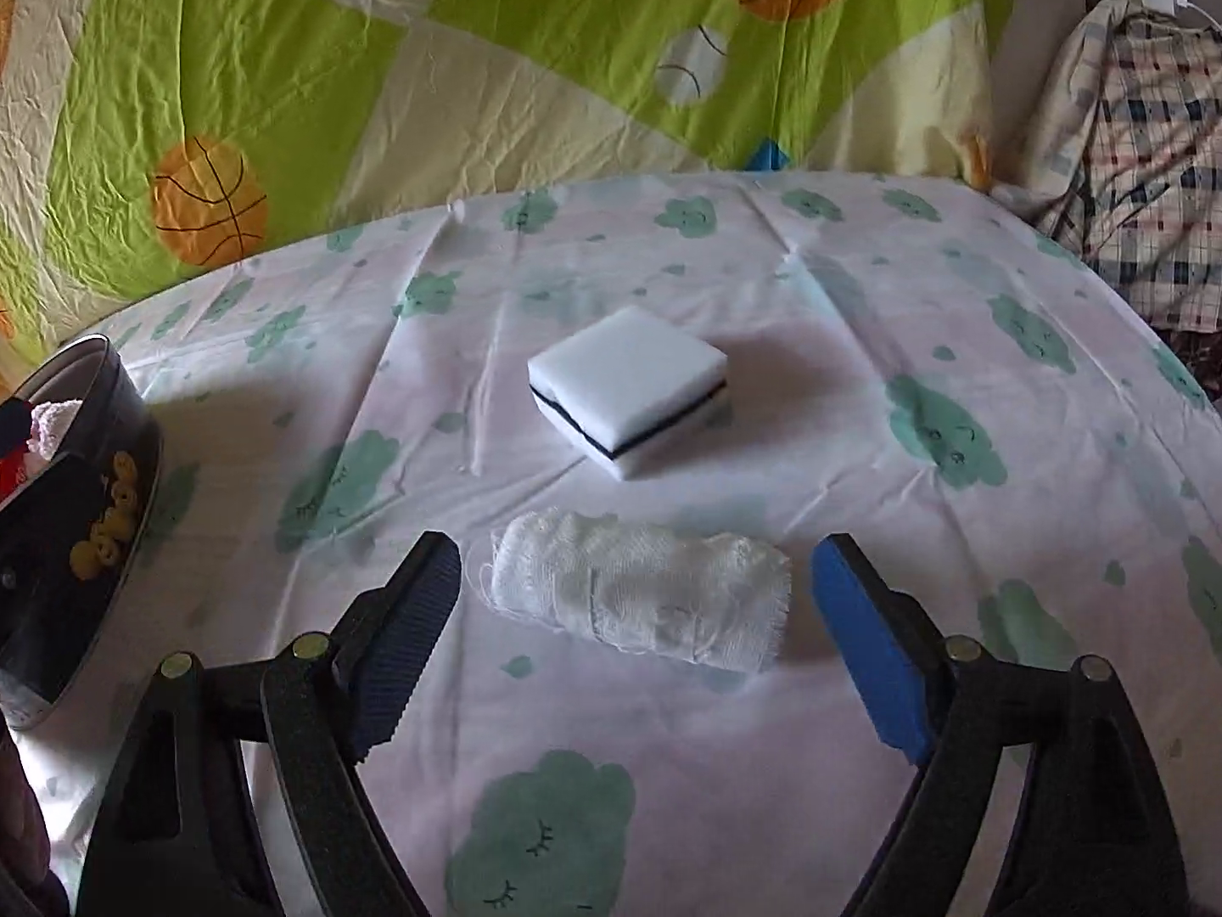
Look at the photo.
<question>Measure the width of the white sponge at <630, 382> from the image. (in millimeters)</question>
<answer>About 62 millimetres.</answer>
